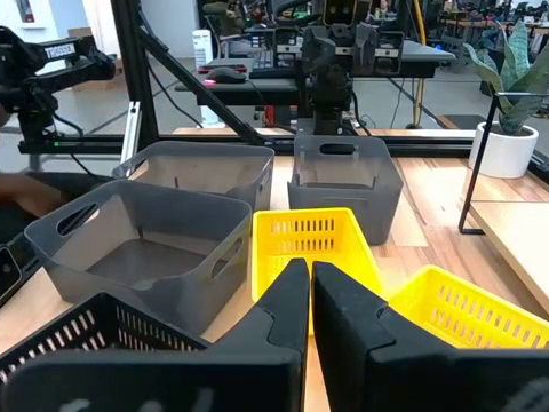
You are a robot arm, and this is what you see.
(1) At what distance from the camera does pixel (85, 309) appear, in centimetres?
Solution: Approx. 29.5cm
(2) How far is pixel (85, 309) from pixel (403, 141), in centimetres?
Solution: Approx. 65.8cm
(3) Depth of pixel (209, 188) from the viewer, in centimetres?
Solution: Approx. 64.2cm
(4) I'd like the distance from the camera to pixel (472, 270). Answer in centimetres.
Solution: Approx. 42.0cm
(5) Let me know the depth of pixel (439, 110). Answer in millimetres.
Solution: Approx. 3342mm
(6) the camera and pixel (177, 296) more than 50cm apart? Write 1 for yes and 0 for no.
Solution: 0
